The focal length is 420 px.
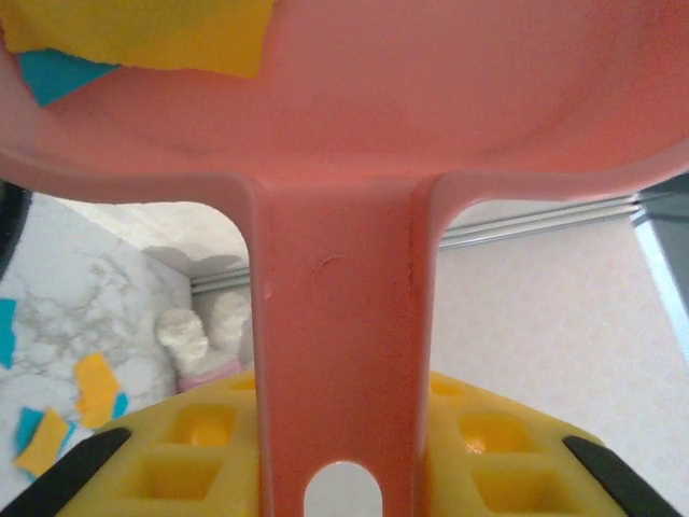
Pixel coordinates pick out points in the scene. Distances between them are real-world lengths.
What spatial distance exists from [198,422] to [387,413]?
0.034m

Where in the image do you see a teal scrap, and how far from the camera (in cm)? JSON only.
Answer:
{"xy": [54, 75], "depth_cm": 8.4}

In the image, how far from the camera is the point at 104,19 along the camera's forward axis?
0.279 ft

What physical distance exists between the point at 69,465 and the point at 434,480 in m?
0.054

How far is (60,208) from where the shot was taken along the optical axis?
1.709ft

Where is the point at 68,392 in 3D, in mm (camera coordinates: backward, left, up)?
(-477, 314, -155)

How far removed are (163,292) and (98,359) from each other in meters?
0.225

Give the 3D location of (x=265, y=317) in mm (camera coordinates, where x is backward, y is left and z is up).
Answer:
(-61, 11, -9)

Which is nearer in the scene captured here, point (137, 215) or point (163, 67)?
point (163, 67)

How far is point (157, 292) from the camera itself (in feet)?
2.401

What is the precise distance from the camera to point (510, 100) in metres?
0.087

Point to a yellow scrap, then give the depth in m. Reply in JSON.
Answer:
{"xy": [141, 26], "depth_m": 0.086}

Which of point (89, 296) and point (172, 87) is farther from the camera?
point (89, 296)

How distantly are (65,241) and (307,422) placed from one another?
0.568m

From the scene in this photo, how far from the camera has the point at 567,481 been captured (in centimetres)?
6.0

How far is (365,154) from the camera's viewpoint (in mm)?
89

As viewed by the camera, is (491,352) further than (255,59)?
Yes

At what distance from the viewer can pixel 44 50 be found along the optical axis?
0.084 meters

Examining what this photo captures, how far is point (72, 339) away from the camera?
0.501 metres
